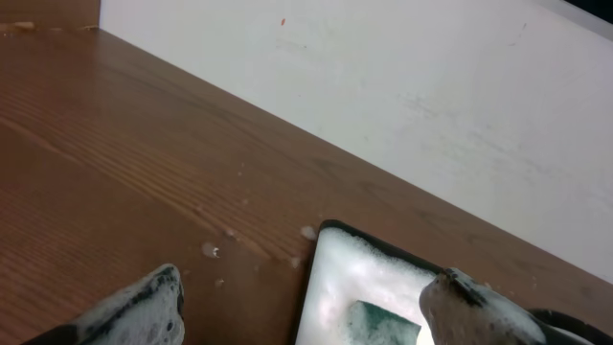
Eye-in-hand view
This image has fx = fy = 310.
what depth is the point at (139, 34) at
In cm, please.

The camera sees the point at (139, 34) at a depth of 59.5 cm.

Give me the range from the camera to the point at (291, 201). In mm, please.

Measured from the camera, the point at (291, 201) is 412 mm away.

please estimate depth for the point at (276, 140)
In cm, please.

The point at (276, 140) sits 53.5 cm from the camera.

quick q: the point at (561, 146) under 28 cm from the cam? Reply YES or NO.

NO

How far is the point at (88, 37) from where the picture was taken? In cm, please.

The z-distance from the camera to the point at (88, 37) is 56.2 cm.

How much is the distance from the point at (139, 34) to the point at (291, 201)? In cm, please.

As the crow flies, the point at (139, 34) to the point at (291, 201) is 46.7 cm.

